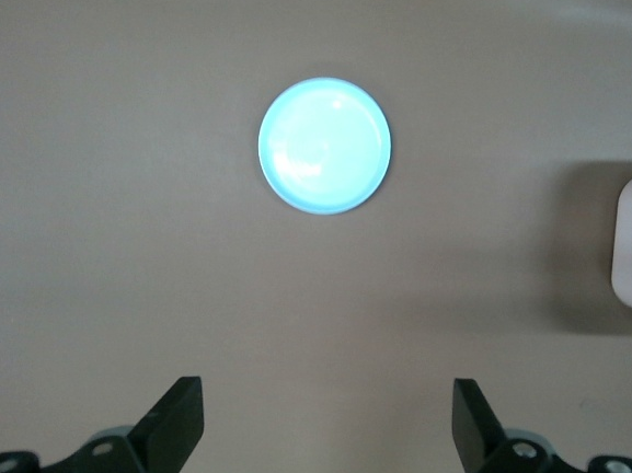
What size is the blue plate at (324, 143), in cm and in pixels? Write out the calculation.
Real span: about 18.8 cm
Edge pixels: (324, 78), (324, 214)
Span in pixels = 214 - 78 = 136 px
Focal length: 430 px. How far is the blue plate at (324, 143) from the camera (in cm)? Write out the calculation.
Distance = focal length * real span / span in pixels = 430 * 18.8 / 136 = 59.4 cm
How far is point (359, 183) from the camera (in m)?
0.610
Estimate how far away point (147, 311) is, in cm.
63.8
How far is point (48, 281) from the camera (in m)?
0.635
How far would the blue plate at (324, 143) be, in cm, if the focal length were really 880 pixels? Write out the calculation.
Distance = focal length * real span / span in pixels = 880 * 18.8 / 136 = 121.6 cm
